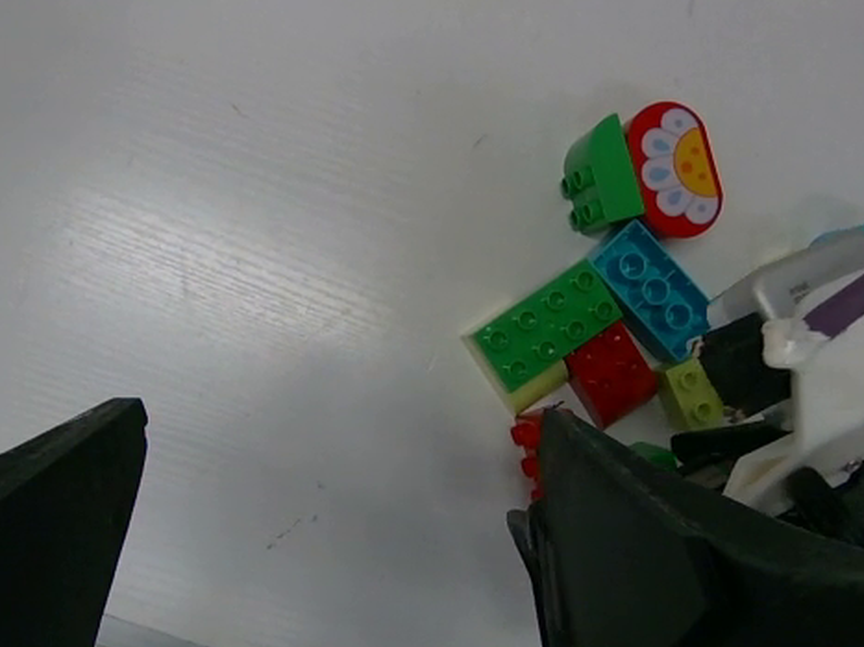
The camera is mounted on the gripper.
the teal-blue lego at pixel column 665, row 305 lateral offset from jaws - right 145 millimetres
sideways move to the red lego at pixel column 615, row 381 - right 121 millimetres
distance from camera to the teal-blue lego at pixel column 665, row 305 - 340 millimetres
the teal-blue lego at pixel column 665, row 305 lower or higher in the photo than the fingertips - higher
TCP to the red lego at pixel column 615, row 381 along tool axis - 119 millimetres
